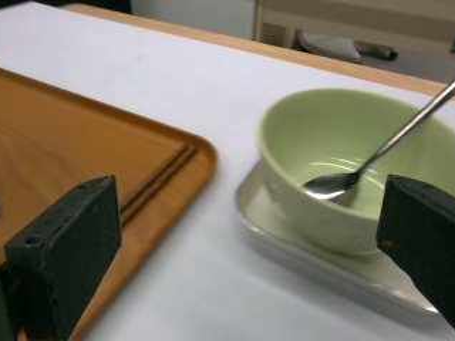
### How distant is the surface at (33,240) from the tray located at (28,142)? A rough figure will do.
about 25cm

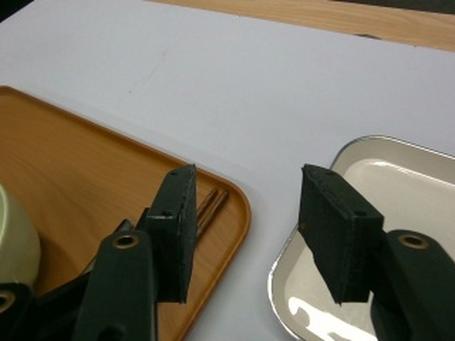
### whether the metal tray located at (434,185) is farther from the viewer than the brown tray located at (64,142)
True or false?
false

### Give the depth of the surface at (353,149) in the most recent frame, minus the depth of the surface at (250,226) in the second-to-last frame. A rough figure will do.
3cm

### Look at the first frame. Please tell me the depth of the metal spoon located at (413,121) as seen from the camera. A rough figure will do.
about 20cm

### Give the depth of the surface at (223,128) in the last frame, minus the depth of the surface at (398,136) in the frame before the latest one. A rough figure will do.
8cm

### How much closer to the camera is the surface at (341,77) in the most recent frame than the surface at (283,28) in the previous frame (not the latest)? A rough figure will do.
139cm

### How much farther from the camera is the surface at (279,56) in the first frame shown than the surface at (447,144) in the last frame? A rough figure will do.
25cm

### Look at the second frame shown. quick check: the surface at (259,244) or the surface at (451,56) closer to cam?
the surface at (259,244)

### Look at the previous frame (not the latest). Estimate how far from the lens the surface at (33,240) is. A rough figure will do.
about 6cm

